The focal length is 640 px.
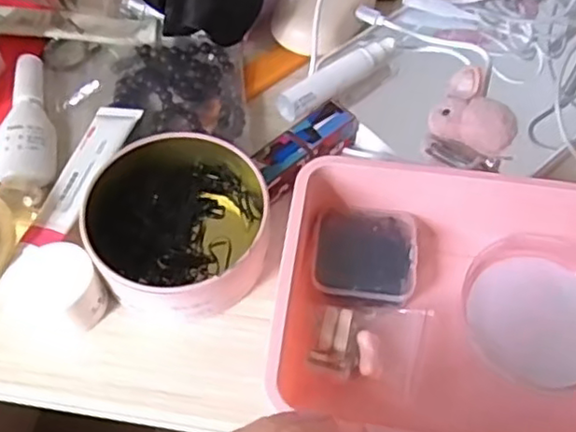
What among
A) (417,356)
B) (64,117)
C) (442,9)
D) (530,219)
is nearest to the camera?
(417,356)

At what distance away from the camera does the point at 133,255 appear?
34.6 centimetres

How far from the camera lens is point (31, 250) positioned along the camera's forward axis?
1.102 feet

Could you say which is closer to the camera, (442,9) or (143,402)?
(143,402)

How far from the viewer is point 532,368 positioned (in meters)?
0.33

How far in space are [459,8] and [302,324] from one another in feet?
0.87

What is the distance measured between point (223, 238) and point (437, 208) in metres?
0.12

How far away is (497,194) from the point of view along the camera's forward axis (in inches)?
14.35

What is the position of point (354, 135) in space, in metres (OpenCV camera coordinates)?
(0.041, -0.050, 0.395)

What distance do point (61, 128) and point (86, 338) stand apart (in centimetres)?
14.1

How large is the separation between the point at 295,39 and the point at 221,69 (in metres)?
0.05

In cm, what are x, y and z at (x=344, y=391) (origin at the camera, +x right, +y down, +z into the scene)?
(2.8, 8.5, 31.2)

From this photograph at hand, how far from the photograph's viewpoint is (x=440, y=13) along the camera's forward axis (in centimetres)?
45.0

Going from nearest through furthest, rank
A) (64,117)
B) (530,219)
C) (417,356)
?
(417,356), (530,219), (64,117)

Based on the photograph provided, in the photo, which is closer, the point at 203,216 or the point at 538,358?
the point at 538,358

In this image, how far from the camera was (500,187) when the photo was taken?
0.36m

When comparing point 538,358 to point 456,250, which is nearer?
point 538,358

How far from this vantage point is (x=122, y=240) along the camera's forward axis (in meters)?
0.35

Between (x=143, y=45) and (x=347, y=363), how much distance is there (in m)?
0.24

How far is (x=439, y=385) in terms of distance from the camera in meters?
0.31

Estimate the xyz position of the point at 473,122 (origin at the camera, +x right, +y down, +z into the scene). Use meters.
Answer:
(0.106, -0.053, 0.367)

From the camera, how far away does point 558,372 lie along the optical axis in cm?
32.6

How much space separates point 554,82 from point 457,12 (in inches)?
3.70
